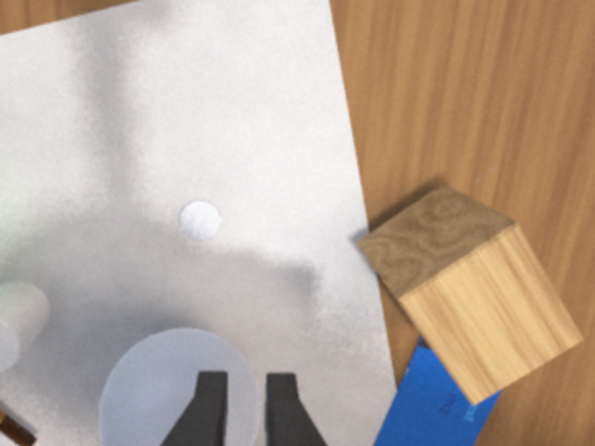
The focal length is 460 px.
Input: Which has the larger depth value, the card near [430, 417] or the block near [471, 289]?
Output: the card
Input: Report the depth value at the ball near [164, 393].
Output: 165mm
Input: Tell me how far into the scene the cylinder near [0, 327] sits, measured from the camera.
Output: 172mm
